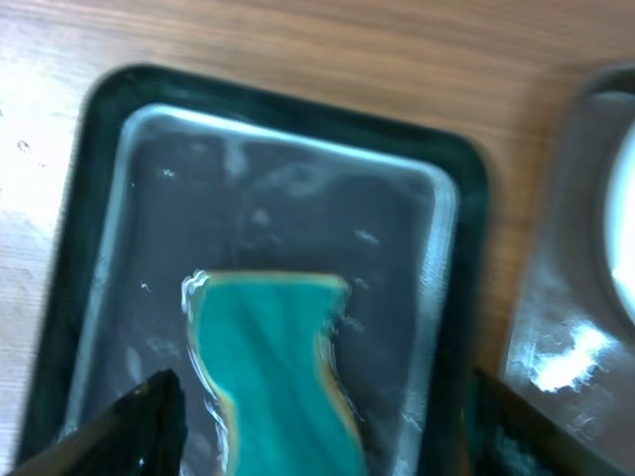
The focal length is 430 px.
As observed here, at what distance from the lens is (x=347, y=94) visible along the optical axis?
9.20 inches

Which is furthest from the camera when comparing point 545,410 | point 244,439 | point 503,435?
point 545,410

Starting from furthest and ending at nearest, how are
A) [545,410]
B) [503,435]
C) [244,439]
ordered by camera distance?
1. [545,410]
2. [244,439]
3. [503,435]

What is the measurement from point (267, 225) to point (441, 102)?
12.0cm

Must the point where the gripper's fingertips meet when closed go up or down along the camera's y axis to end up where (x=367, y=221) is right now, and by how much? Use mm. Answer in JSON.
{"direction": "up", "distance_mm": 43}

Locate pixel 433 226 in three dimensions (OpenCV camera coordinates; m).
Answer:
(0.063, -0.006, 0.233)

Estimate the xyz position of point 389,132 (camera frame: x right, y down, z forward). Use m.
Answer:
(0.039, -0.057, 0.234)

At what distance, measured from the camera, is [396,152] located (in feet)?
0.764

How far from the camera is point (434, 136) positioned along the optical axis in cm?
23.7

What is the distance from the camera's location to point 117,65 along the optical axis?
8.58 inches

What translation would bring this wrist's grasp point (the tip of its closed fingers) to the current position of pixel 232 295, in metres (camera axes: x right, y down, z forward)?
(-0.043, -0.006, 0.118)

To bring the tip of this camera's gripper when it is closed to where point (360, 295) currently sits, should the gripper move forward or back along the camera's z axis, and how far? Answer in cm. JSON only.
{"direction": "forward", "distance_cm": 13.2}

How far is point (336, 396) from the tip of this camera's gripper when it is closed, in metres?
0.134

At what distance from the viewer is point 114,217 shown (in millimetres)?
211

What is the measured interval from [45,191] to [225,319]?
0.356ft

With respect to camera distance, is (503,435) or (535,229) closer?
(503,435)

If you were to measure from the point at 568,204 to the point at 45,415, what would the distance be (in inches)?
11.83

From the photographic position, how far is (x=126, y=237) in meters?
0.212

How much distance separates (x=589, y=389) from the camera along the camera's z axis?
247 mm

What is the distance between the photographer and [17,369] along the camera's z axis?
8.15 inches

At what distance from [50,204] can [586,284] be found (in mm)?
296

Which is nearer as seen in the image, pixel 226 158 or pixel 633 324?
pixel 226 158

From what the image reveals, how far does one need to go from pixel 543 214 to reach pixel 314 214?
135 mm

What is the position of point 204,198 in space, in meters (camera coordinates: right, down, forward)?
(-0.057, -0.020, 0.217)

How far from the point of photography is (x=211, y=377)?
210 mm

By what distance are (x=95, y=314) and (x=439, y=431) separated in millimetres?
187

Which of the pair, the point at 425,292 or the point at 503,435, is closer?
the point at 503,435
